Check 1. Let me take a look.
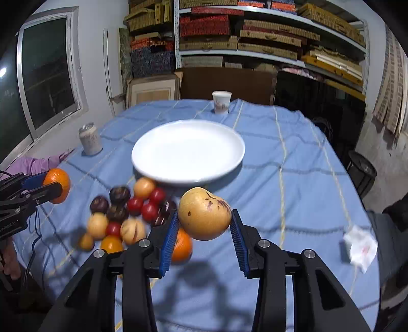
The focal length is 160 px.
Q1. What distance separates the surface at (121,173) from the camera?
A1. 32.8 centimetres

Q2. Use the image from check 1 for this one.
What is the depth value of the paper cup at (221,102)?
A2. 54.2 centimetres

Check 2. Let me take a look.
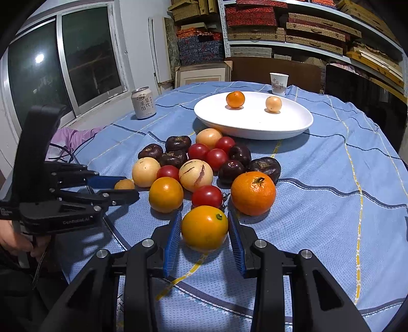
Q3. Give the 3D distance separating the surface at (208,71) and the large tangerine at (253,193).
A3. 154.3 centimetres

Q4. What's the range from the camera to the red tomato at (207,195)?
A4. 15.0 centimetres

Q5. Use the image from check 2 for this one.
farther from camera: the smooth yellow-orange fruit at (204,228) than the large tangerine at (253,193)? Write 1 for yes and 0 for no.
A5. 0

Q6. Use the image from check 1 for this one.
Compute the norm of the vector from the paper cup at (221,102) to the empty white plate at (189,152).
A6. 29.3 centimetres

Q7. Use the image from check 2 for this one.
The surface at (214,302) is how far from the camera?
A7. 8.9 centimetres

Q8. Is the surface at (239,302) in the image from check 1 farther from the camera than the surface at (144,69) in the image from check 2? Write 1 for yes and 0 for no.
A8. 0

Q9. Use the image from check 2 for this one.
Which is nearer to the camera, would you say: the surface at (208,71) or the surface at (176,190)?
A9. The surface at (176,190)

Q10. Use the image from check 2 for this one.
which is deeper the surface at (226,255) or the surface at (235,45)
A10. The surface at (235,45)

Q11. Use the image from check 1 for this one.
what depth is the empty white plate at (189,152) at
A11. 37.1 centimetres

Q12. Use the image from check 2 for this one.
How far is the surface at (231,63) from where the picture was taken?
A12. 117.8 centimetres

